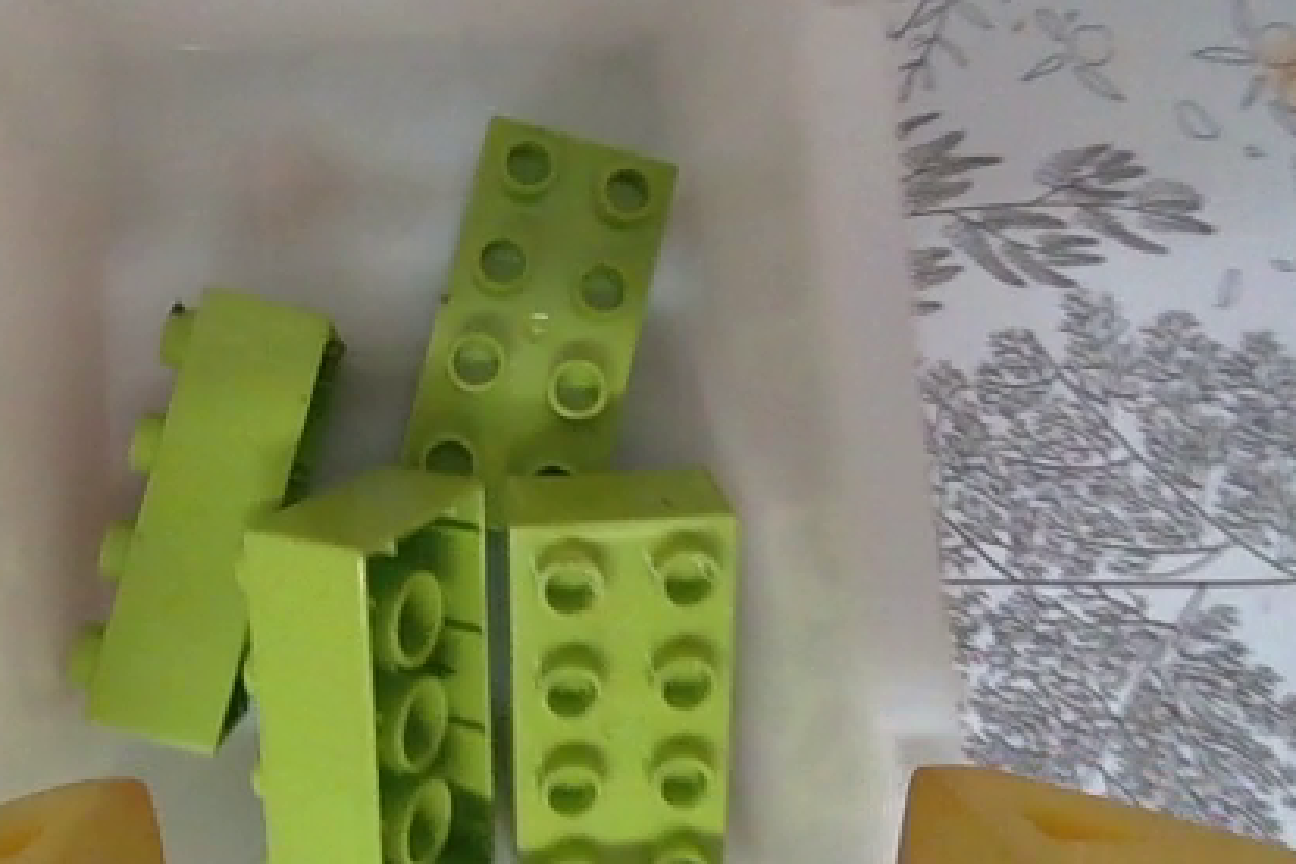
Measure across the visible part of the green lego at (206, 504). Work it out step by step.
Actual size ≈ 6.2 cm
Opposite edges: (143, 734), (262, 303)
Size in the image = sqrt((262 - 143)^2 + (734 - 303)^2) = 447 px
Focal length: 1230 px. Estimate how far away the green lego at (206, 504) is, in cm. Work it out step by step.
Depth = focal length * actual size / size in the image = 1230 * 6.2 / 447 = 17.1 cm
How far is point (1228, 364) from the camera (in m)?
0.221
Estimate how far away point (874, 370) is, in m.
0.137
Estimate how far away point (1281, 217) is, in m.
0.225
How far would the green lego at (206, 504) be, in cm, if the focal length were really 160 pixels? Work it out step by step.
Depth = focal length * actual size / size in the image = 160 * 6.2 / 447 = 2.2 cm
